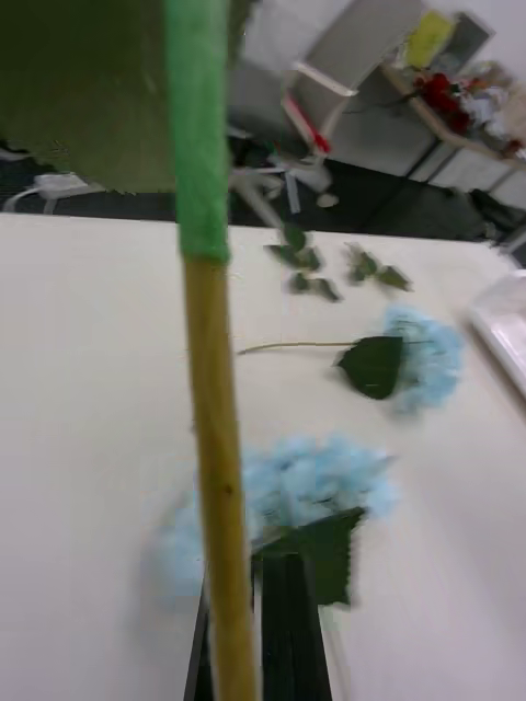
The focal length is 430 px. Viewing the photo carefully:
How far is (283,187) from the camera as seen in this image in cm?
223.9

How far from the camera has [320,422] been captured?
46.4cm

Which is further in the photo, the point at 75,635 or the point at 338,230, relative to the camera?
the point at 338,230

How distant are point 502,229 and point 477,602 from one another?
247.6 centimetres

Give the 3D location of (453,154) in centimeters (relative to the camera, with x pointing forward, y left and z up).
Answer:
(327.0, -147.7, 150.6)

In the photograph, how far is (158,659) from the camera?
27.6 cm

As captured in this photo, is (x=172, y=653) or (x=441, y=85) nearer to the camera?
(x=172, y=653)

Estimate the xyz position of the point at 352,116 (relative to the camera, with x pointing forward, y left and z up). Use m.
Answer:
(2.518, -0.541, 1.385)

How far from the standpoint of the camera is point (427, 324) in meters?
0.56

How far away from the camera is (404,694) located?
1.128 ft

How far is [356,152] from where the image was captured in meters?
2.79

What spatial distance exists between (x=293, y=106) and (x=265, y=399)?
1353 millimetres

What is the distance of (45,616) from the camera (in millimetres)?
260

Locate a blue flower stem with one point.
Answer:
[220, 460]

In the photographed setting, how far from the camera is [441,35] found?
2.02 m

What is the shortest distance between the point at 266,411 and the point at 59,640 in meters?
0.25

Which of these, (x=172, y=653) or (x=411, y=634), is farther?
(x=411, y=634)

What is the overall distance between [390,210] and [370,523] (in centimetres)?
273.0
